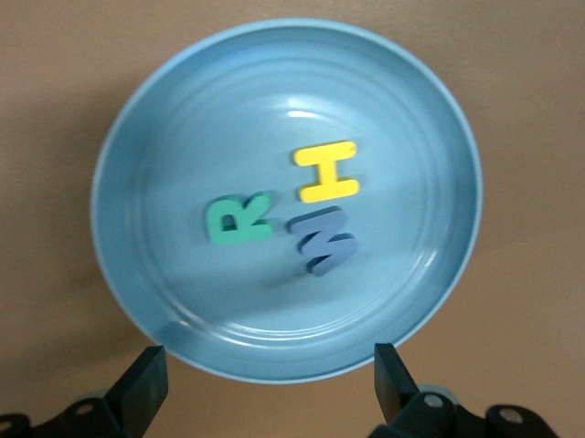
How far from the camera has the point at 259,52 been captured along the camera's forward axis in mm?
159

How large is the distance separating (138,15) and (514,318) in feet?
0.986

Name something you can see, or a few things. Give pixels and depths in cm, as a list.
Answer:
- blue plate (147,300): 19.1 cm

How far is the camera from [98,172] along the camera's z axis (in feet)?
0.507

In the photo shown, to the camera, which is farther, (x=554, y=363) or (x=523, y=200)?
(x=554, y=363)

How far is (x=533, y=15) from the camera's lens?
0.180 metres

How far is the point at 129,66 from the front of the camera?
0.164 metres

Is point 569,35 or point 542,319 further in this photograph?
point 542,319

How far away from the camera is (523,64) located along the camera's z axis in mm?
189

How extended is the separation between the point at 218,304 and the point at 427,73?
0.166 metres

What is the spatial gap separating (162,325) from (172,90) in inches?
4.88

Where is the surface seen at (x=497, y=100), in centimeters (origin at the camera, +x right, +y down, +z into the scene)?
(11.3, -6.6, 19.4)

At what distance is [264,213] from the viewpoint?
196mm

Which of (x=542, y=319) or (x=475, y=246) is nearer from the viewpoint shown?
(x=475, y=246)

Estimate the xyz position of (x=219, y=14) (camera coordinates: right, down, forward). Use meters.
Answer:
(-0.034, -0.095, 0.162)

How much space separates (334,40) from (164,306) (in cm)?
16.3

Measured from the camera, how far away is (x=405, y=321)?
21.6 cm

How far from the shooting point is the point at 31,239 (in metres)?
0.188
